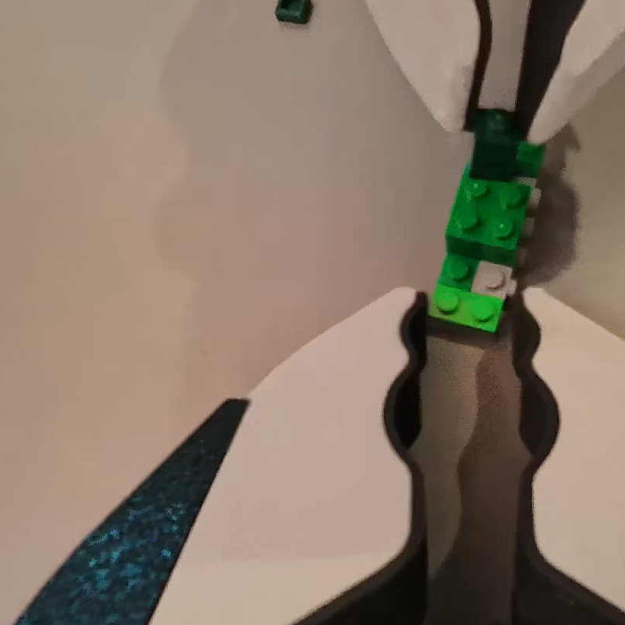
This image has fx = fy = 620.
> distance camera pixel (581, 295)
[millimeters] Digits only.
137
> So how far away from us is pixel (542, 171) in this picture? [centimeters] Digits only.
14.8
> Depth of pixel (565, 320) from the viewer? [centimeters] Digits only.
10.6
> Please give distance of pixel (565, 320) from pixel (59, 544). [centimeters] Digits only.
11.7
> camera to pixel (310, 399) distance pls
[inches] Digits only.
3.8
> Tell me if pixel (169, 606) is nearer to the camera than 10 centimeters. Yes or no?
Yes
